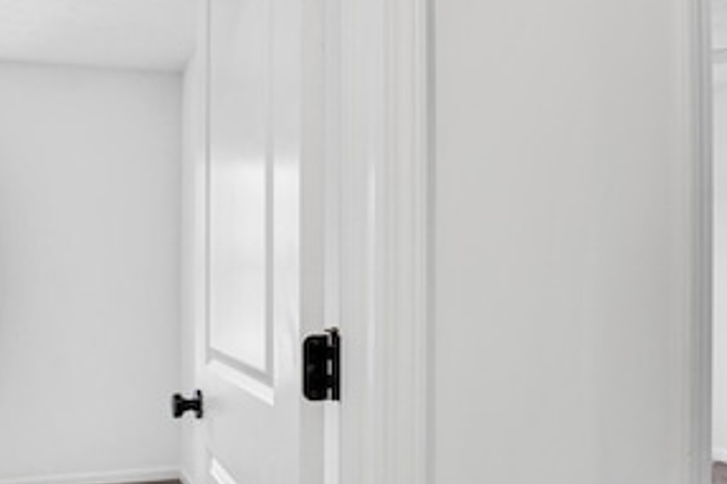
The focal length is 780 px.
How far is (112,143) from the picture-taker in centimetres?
492

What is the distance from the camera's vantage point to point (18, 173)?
186 inches

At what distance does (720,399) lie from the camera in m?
5.58

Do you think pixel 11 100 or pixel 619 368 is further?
pixel 11 100

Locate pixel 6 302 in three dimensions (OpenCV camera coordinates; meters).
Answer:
(-2.20, 0.38, 4.67)

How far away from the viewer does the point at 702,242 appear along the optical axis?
1263 millimetres

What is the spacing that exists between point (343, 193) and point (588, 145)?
0.38 metres

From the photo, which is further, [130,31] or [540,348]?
[130,31]

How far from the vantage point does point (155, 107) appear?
5022 mm

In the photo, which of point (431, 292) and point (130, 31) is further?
point (130, 31)

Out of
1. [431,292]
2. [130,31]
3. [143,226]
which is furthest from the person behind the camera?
[143,226]

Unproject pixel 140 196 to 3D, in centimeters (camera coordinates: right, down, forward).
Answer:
(-144, -29, 497)

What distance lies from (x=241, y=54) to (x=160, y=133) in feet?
11.9

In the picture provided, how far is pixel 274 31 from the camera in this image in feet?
4.41

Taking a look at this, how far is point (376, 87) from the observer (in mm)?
1092

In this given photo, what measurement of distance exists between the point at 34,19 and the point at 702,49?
3.55 meters

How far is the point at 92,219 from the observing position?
16.0ft

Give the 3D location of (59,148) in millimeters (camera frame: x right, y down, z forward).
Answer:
(-1903, -577, 4802)

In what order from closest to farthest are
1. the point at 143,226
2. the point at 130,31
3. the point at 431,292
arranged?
1. the point at 431,292
2. the point at 130,31
3. the point at 143,226

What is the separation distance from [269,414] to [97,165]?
13.0 ft

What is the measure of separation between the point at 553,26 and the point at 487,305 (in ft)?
1.41

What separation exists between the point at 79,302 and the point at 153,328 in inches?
19.1

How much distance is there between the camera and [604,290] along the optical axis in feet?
3.98
